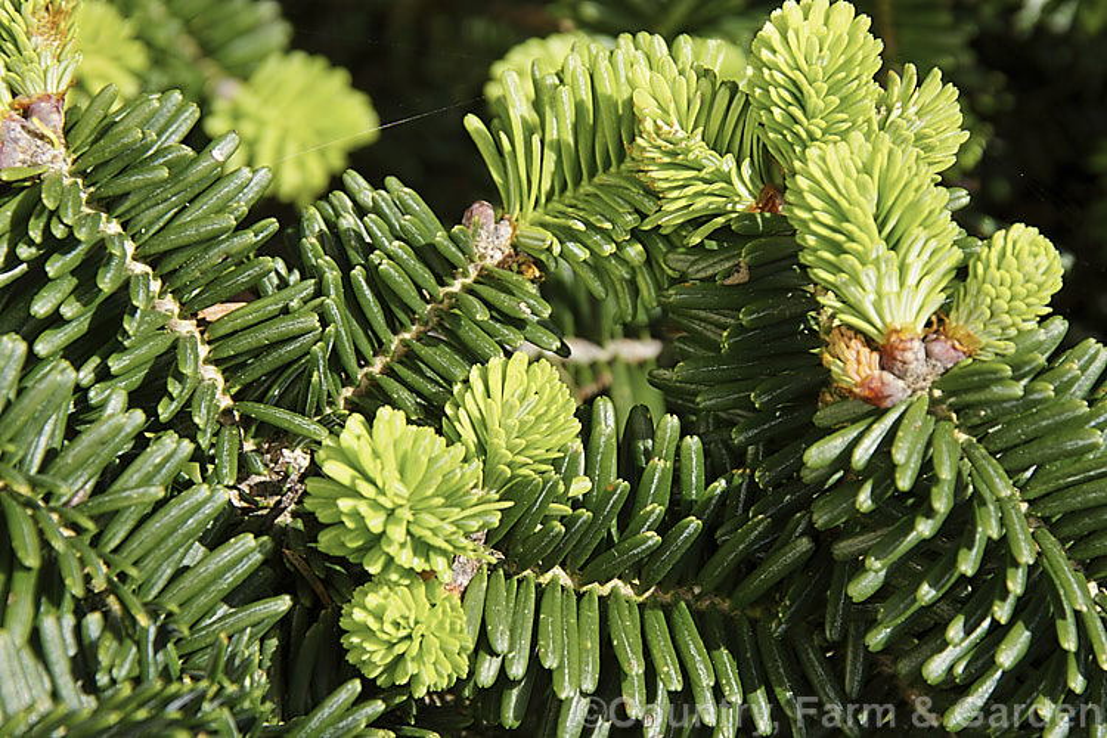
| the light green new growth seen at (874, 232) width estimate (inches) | 1.1 |
